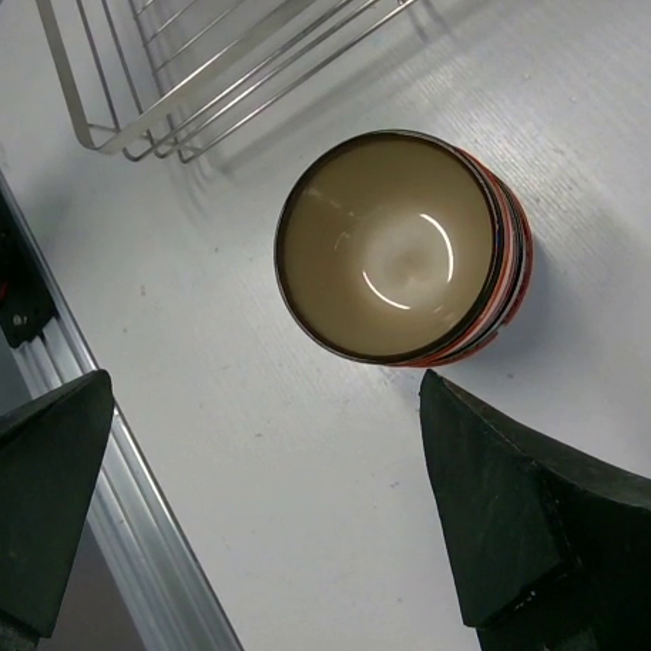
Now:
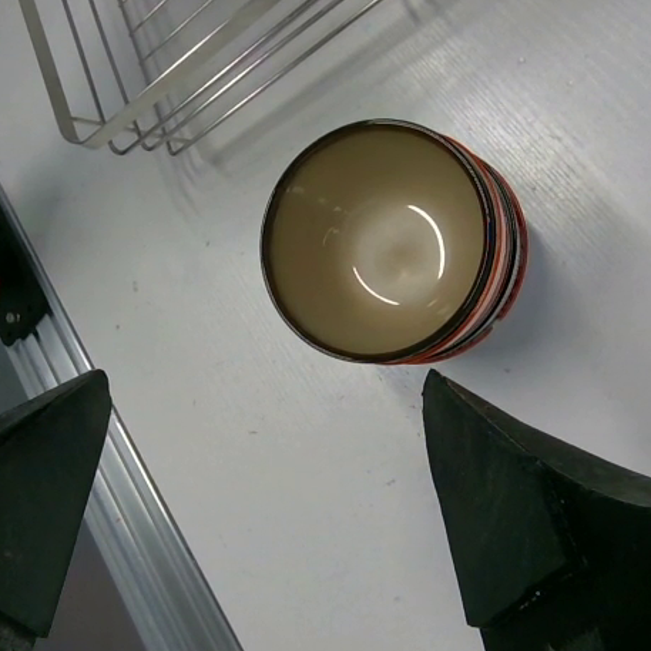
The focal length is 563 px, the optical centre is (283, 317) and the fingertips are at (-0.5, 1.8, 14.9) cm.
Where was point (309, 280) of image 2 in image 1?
[320, 283]
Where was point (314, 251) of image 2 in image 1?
[326, 255]
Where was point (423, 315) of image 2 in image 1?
[431, 319]
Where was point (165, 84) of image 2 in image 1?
[179, 95]
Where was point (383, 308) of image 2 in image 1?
[392, 312]
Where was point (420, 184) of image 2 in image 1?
[431, 193]
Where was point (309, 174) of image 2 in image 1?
[324, 180]
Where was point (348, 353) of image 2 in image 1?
[357, 354]
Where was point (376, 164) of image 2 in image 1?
[389, 173]
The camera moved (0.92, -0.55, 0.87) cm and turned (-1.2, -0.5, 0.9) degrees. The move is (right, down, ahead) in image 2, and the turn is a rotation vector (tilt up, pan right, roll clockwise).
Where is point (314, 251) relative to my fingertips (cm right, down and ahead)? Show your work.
In image 1: (326, 255)
Lens distortion: small
Corrected for the turn = (326, 255) rotated by (1.2, 0.5, -0.9) degrees = (330, 242)
Disparity in x = 330 - 314 = 16 px
Pixels from centre = 330 - 283 = 47 px
Depth = (focal length × move right - pixels from centre × move ahead) / disparity = (563 × 0.92 - 47 × 0.87) / 16 = (517.96 - 40.89) / 16 = 477.07 / 16 = 29.8 cm
Right of the camera = (x - centre x) × depth / focal length = (314 - 283) × 29.8 / 563 = 1.6 cm
Down from the camera = (y - centre y) × depth / focal length = (251 - 317) × 29.8 / 563 = -3.5 cm
Offset = (right, down, depth) - fingertips = (1.6, -3.5, 29.8) - (-0.5, 1.8, 14.9) = (2.1, -5.3, 14.9) cm
Between the fingers? no
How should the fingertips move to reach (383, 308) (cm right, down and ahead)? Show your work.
In image 1: (392, 312)
Lens distortion: small
Corrected for the turn = (392, 312) rotated by (1.2, 0.5, -0.9) degrees = (397, 298)
Disparity in x = 397 - 383 = 14 px
Pixels from centre = 397 - 283 = 114 px
Depth = (focal length × move right - pixels from centre × move ahead) / disparity = (563 × 0.92 - 114 × 0.87) / 14 = (517.96 - 99.18) / 14 = 418.78 / 14 = 29.9 cm
Right of the camera = (x - centre x) × depth / focal length = (383 - 283) × 29.9 / 563 = 5.3 cm
Down from the camera = (y - centre y) × depth / focal length = (308 - 317) × 29.9 / 563 = -0.5 cm
Offset = (right, down, depth) - fingertips = (5.3, -0.5, 29.9) - (-0.5, 1.8, 14.9) = (5.8, -2.3, 15.0) cm
Between the fingers? no
